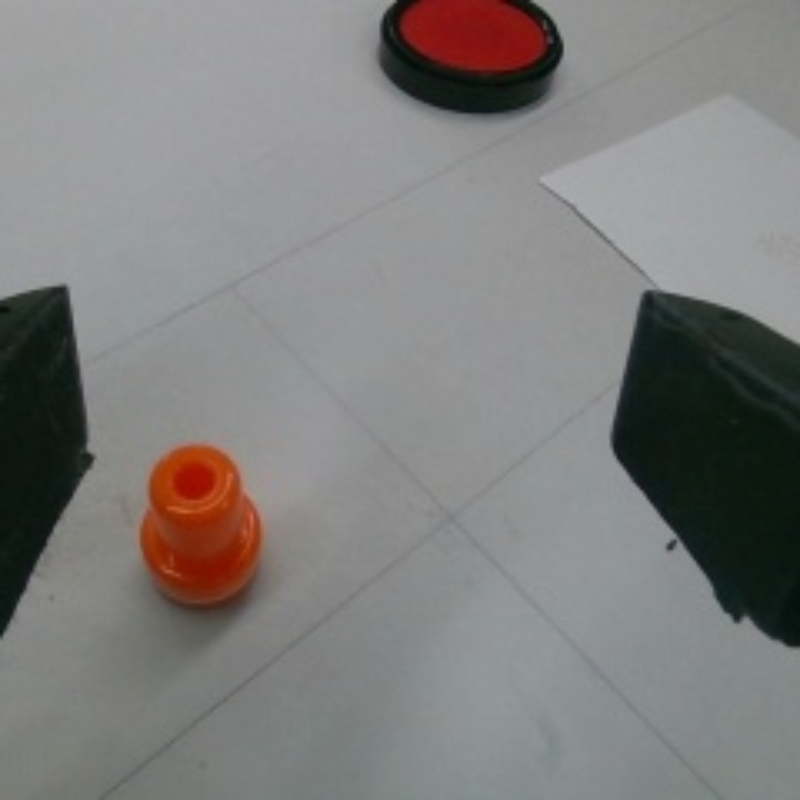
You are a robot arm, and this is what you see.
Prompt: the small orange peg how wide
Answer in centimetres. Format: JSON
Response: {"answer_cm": 2.5}

